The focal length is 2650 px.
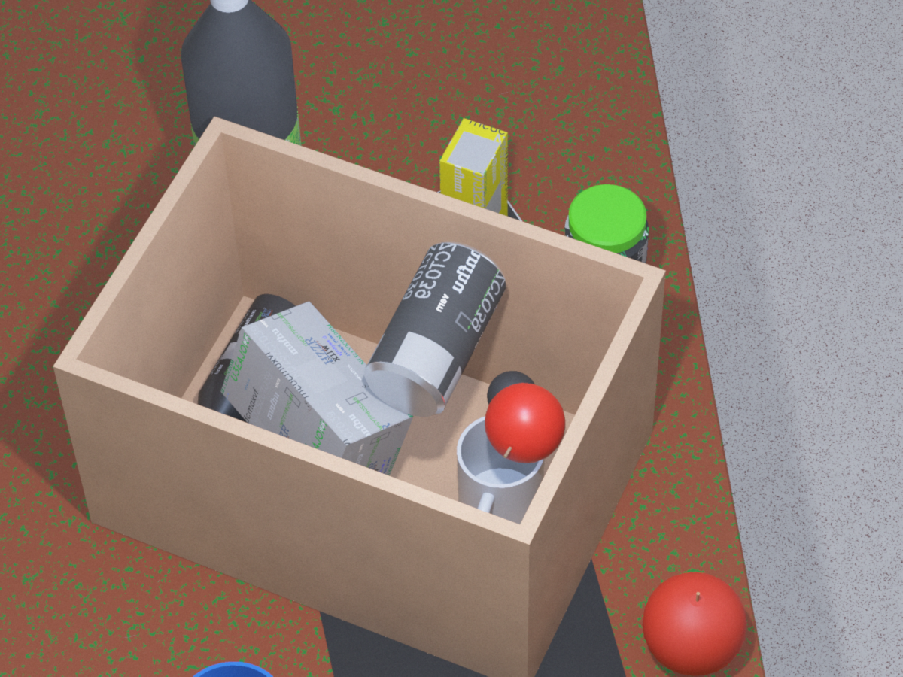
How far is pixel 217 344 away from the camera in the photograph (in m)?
2.22

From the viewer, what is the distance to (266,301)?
2.19 m

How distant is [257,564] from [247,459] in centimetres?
15.4

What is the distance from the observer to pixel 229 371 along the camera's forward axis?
204.4cm

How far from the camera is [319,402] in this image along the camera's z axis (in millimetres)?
1979

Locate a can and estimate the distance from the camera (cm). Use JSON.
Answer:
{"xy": [435, 329], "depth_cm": 195.8}

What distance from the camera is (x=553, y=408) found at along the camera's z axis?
6.568ft

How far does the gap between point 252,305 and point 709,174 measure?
131.3 cm

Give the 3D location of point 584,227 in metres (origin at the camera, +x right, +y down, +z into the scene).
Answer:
(0.106, -0.088, 2.106)

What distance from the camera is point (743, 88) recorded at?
11.415 feet

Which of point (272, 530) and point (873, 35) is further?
point (873, 35)

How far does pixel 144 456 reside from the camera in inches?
78.58

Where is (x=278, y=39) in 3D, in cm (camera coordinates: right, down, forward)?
(-13.7, -23.6, 208.8)

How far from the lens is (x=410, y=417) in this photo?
1996mm

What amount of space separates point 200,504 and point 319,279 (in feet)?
0.82

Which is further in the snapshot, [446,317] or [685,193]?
[685,193]

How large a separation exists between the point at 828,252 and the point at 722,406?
27.3 centimetres

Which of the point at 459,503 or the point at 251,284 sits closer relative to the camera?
the point at 459,503
